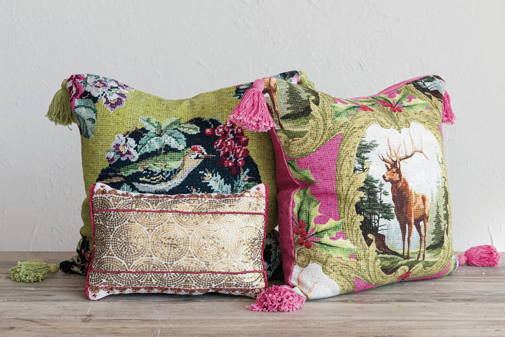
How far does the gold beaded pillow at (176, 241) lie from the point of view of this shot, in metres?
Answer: About 1.41 m
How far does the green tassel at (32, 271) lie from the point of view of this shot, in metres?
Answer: About 1.56 m
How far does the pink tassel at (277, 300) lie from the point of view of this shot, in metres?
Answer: About 1.39 m
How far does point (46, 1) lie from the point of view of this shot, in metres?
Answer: About 1.96 m
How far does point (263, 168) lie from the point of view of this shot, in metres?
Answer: About 1.54 m
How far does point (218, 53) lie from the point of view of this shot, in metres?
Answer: About 1.98 m
